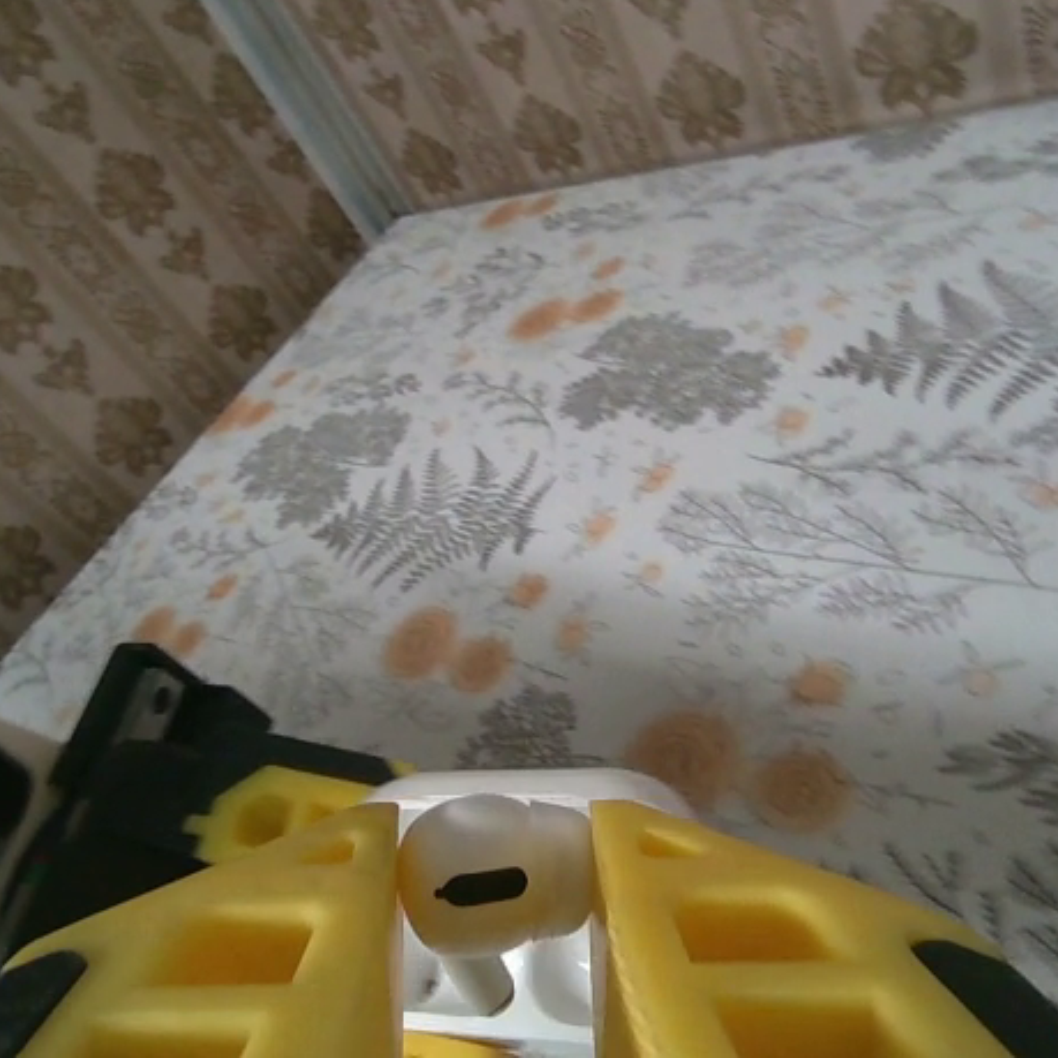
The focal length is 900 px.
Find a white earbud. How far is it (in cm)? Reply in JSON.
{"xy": [494, 867], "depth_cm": 8.4}
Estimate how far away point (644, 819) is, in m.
0.085
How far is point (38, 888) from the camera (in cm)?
16.8
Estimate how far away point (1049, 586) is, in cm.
28.3
